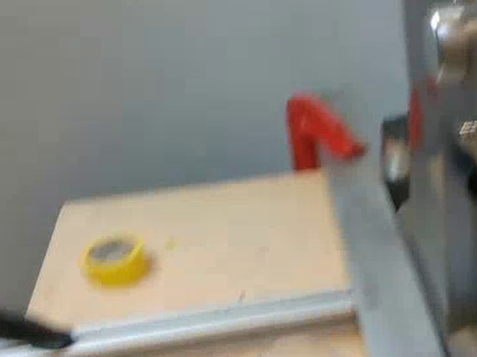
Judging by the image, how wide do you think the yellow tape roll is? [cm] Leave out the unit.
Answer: 5.7
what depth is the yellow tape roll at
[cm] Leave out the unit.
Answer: 70.8
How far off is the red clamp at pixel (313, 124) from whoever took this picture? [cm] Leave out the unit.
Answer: 80.1
